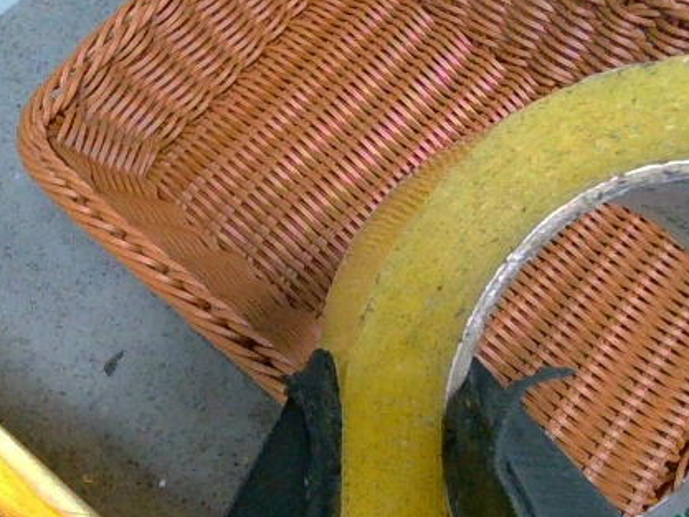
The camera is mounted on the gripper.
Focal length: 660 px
Which is nearest the camera out of the surface at (453, 489) and the surface at (473, 7)?
surface at (453, 489)

Distance, the surface at (91, 147) to the surface at (453, 489)? Answer in meters. Roughly is fine. Number only.
0.25

Does the camera see the surface at (590, 266) from a shorter distance than the surface at (260, 506)? Reply YES or NO.
NO

The surface at (230, 71) and the surface at (91, 147): which is further from the camera?
surface at (230, 71)

camera to the surface at (141, 5) distance pls
Answer in meters. Roughly is fine. Number only.
0.30

Distance of the surface at (230, 71) relative to the surface at (141, 5)? Answer in meters. Roughly is fine. Number only.
0.06

